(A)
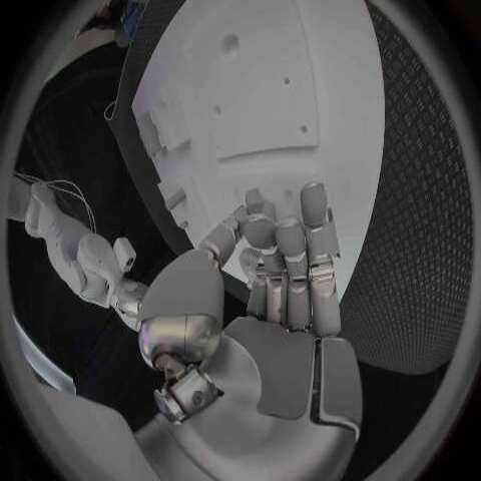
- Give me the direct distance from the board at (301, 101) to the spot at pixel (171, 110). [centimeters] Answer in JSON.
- {"answer_cm": 14.5}
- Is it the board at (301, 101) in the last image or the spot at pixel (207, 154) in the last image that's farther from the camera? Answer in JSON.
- {"answer": "spot at pixel (207, 154) in the last image"}
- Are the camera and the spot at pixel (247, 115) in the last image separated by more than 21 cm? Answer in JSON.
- {"answer": false}
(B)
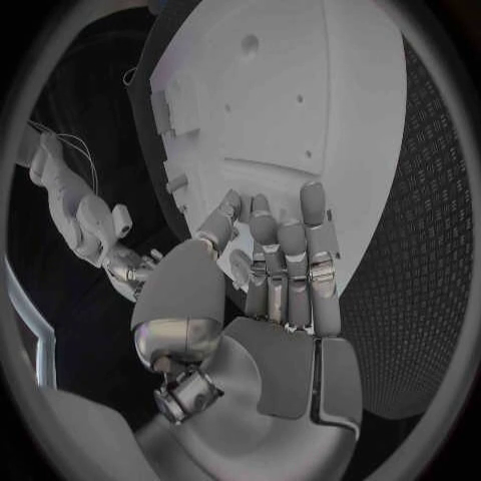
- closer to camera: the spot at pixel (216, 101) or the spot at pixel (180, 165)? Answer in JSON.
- {"answer": "spot at pixel (216, 101)"}
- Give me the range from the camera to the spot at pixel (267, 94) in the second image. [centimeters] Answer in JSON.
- {"answer_cm": 7.9}
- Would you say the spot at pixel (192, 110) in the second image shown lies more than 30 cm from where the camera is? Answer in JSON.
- {"answer": false}
